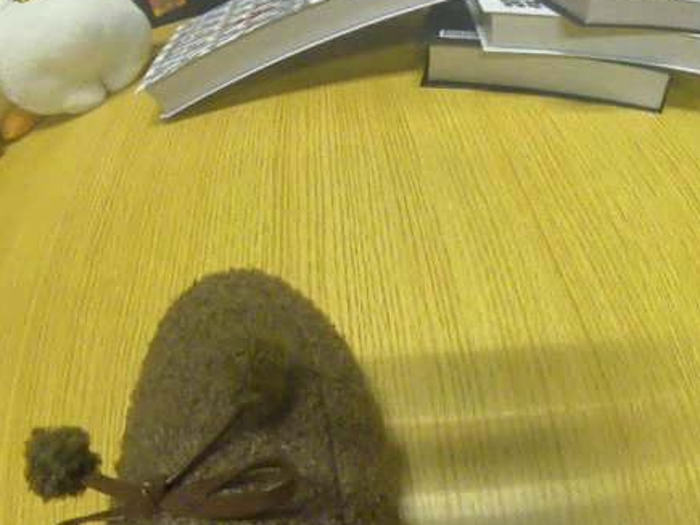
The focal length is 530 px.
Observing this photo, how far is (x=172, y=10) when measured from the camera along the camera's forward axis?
0.489m

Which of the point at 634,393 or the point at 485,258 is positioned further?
the point at 485,258

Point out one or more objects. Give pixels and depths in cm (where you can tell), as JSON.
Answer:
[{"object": "wooden worktop", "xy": [649, 301], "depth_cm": 22.1}, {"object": "brown fuzzy shoe", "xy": [255, 450]}]

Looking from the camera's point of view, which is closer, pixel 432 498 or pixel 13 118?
pixel 432 498

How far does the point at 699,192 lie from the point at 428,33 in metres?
0.211

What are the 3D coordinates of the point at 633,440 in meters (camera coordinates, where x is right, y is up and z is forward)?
(0.116, -0.078, 0.182)

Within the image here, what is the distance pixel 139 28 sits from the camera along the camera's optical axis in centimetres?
43.7

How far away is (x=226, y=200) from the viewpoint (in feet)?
1.004

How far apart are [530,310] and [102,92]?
434mm

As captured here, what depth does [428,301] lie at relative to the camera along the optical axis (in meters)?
0.239

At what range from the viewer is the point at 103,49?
0.410m

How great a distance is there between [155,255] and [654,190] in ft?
0.932

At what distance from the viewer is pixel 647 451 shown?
0.177 m

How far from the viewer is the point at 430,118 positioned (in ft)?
1.061

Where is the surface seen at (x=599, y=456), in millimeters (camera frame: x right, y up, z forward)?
(100, -85, 180)

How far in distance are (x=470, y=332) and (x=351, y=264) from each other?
7.1cm

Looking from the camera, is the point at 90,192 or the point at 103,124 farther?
the point at 103,124

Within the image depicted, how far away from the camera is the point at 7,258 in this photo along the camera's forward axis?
1.061 feet
